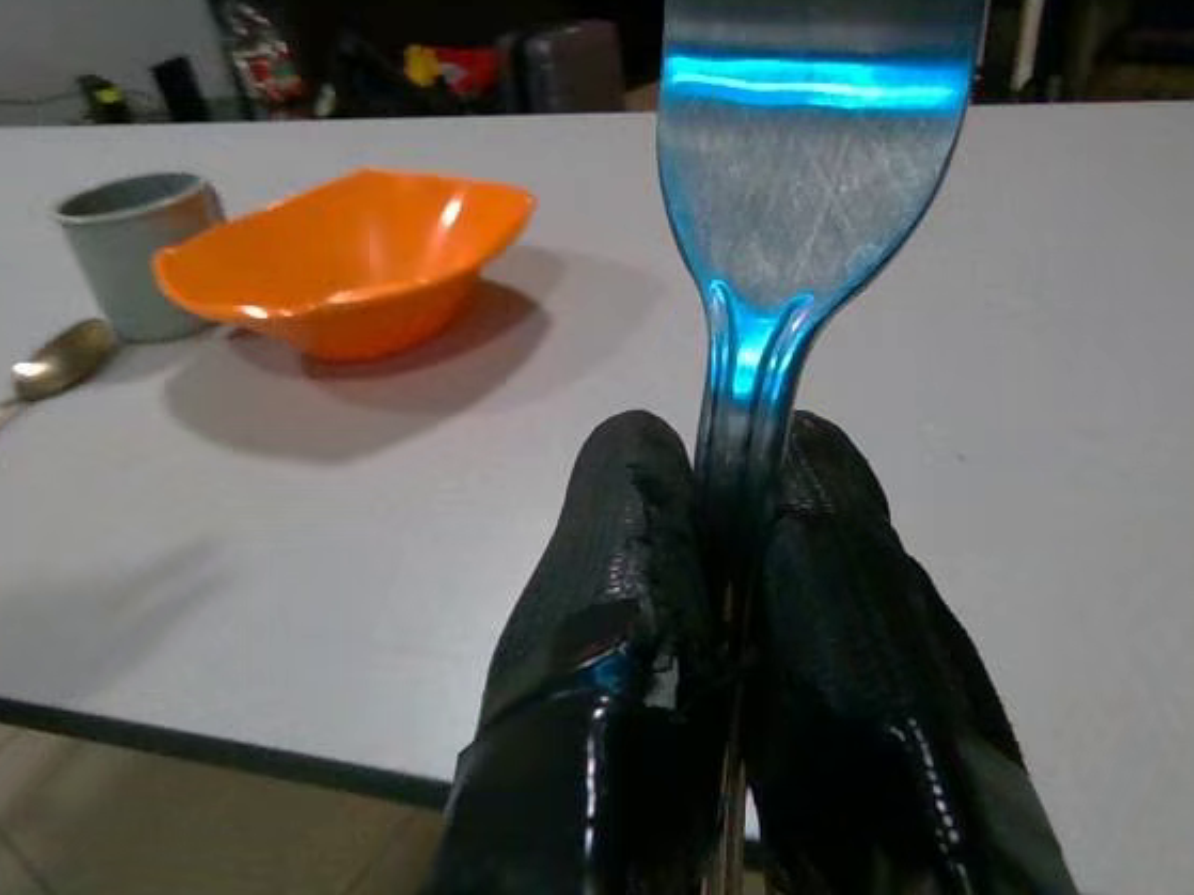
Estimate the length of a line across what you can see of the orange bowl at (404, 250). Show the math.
True span ≈ 16.5 cm
Edges: (221, 322), (532, 200)
Span in the image = √((532 − 221)² + (322 − 200)²) = 334 px
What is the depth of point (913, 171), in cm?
9.7
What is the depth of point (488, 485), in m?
0.347
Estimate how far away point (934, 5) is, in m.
0.097
